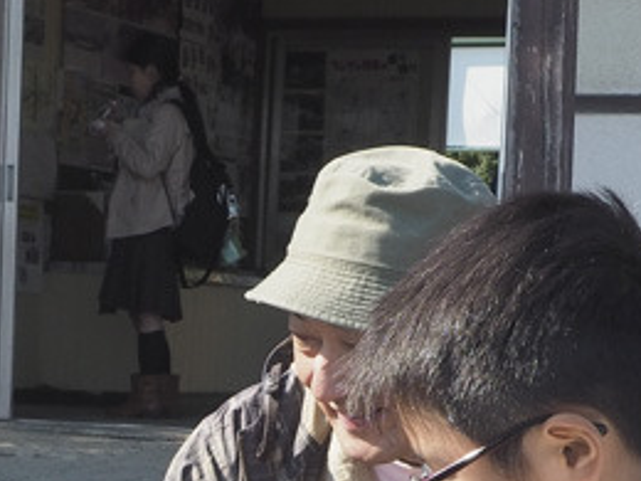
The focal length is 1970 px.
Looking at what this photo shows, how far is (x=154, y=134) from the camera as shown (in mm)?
9671

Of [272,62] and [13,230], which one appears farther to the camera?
[272,62]

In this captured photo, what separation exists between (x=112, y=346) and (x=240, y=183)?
1863 millimetres

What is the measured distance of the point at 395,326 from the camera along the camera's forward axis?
180 centimetres

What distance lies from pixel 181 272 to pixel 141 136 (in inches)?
31.5

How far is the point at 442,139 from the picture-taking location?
39.6ft

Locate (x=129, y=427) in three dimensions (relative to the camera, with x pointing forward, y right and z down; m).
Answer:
(8.38, -0.82, 0.80)

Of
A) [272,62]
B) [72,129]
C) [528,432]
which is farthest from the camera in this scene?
[272,62]

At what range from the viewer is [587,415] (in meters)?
1.69

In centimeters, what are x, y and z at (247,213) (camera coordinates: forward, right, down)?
(1231, -46, -17)

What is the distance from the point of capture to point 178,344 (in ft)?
36.7

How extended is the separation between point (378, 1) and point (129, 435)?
4769 mm

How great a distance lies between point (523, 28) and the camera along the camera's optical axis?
702 centimetres

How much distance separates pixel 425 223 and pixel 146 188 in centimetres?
731

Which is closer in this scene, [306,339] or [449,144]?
[306,339]

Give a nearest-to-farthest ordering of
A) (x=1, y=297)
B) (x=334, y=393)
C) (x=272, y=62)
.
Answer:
(x=334, y=393) → (x=1, y=297) → (x=272, y=62)

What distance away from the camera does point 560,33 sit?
22.9ft

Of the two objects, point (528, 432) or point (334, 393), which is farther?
point (334, 393)

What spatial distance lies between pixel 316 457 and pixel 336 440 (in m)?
0.05

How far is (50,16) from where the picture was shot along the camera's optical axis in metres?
9.97

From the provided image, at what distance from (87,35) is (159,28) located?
913mm

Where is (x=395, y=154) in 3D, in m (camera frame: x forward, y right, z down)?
(2.59, 0.10, -0.11)

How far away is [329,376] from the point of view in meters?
2.45
